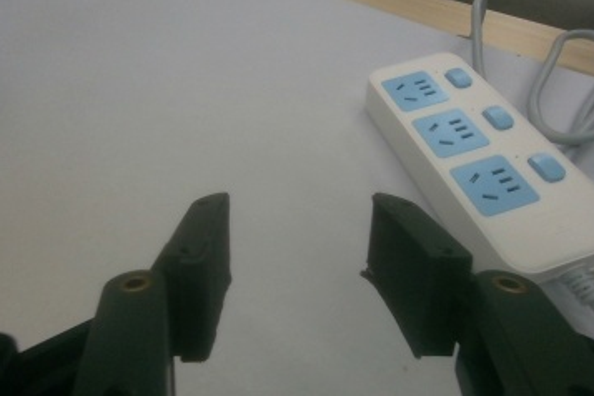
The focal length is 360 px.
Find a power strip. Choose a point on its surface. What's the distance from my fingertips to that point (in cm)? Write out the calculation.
Where the fingertips would meet: pixel (297, 217), depth ≈ 11.2 cm
Power strip: pixel (514, 200), depth ≈ 18.7 cm
Ahead = object depth − fingertip depth = 18.7 − 11.2 = 7.5 cm
Right of the fingertips ≈ 11.9 cm
Down from the fingertips ≈ -0.4 cm
Total distance = √(ahead² + right² + down²) = √(7.5² + 11.9² + (-0.4)²) = 14.1 cm
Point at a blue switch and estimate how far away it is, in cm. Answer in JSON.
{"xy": [543, 162], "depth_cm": 19.4}
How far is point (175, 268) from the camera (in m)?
0.072
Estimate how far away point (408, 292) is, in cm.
8.1
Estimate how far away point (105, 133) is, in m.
0.285
